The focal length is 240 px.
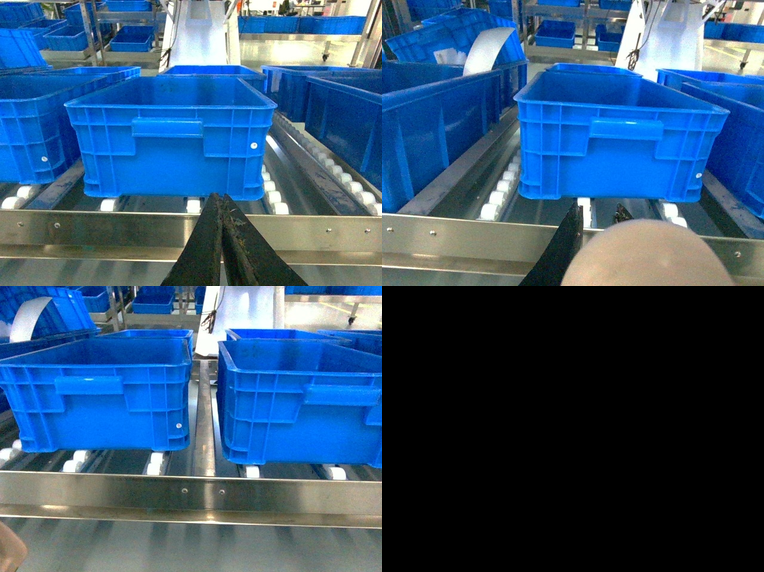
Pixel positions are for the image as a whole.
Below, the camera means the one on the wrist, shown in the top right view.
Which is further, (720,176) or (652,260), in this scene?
(720,176)

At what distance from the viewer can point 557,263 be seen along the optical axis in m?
0.072

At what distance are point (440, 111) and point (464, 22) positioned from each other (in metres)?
0.471

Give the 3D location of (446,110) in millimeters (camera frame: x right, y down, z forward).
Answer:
(-231, -67, 422)

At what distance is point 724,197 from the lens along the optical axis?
403mm

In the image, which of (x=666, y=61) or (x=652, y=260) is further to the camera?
(x=666, y=61)

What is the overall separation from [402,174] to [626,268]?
371 millimetres

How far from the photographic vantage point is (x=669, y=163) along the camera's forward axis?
38.3 cm

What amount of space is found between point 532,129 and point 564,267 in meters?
0.293

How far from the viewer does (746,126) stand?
0.417m

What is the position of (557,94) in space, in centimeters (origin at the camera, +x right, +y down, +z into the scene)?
(-6.2, -16.8, 73.7)

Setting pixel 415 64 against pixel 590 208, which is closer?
pixel 590 208

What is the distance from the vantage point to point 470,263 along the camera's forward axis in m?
0.350

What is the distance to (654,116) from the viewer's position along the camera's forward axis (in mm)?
343

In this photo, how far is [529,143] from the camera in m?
0.361

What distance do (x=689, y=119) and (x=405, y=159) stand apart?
0.403 m

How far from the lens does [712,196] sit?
16.05 inches
